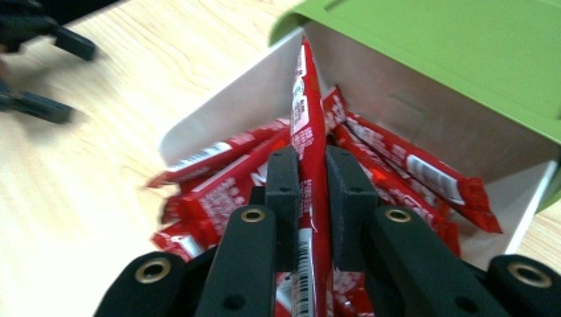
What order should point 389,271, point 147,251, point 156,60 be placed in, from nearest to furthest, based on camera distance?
point 389,271
point 147,251
point 156,60

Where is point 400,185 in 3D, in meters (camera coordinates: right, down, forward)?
(0.066, 0.015, 0.158)

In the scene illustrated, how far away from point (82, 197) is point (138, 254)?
0.253ft

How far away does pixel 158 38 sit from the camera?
0.362 metres

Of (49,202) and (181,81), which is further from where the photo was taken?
(181,81)

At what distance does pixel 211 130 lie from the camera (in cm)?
15.1

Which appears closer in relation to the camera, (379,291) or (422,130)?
(379,291)

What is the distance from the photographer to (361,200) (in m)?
0.075

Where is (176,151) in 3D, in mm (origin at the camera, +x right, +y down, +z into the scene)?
(-51, -3, 141)

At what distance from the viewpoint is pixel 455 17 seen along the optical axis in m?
0.152

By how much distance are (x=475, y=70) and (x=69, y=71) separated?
1.295ft

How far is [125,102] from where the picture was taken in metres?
0.302

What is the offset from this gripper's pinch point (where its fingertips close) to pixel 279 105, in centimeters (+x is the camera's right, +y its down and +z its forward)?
(-0.9, -4.1, 7.3)

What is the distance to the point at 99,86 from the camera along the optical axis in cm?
31.7

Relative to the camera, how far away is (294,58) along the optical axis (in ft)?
0.562

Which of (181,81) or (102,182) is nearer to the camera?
(102,182)

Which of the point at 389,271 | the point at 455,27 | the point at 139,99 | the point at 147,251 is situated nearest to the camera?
the point at 389,271

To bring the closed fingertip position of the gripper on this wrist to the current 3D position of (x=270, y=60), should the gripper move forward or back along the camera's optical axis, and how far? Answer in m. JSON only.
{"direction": "forward", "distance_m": 0.044}

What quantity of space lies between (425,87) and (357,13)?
0.056m

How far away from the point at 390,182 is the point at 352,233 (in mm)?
91

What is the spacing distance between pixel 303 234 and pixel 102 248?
20.1 centimetres

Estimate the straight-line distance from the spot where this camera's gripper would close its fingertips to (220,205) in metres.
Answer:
0.043

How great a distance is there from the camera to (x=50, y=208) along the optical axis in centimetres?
23.7

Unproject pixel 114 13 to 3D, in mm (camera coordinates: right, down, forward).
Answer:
(-229, -200, 395)

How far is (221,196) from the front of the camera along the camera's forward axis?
13.3cm

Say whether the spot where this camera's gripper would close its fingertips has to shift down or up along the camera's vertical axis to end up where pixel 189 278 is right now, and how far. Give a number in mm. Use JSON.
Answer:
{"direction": "down", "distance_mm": 19}
